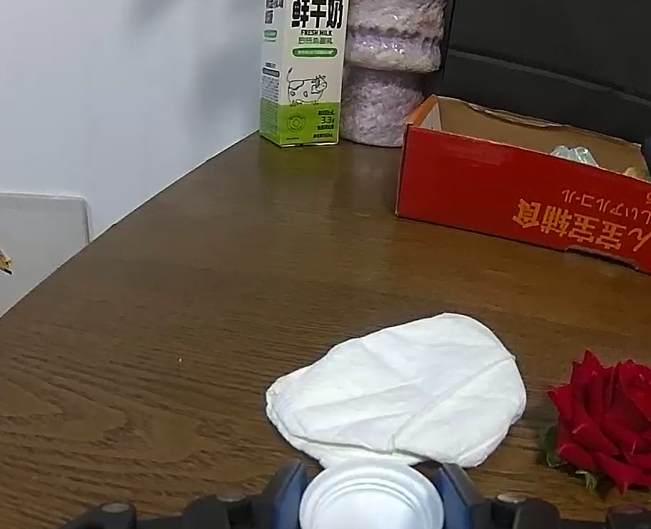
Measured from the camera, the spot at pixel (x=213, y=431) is 19 centimetres away.
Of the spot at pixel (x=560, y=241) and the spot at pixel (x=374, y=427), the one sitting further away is the spot at pixel (x=560, y=241).
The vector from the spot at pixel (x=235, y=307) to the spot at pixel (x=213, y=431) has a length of 9 centimetres.
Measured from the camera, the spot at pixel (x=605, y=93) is 52 centimetres away.
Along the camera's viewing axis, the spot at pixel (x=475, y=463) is 17 centimetres out.
